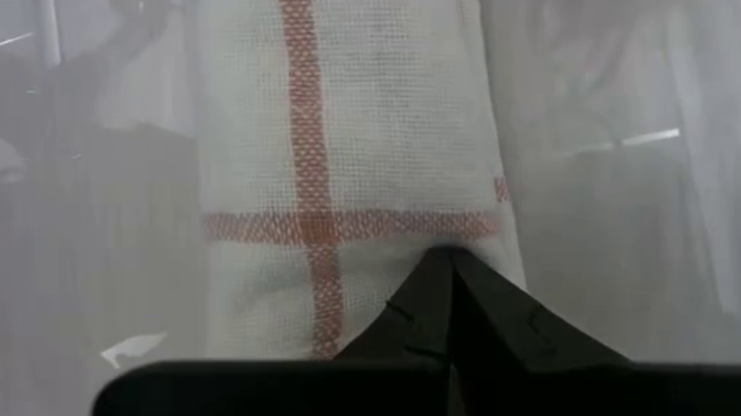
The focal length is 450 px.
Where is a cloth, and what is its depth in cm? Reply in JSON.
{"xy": [349, 158], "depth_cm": 11.5}
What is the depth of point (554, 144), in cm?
11.6
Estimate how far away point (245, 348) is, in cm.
11.6
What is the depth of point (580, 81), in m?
0.114
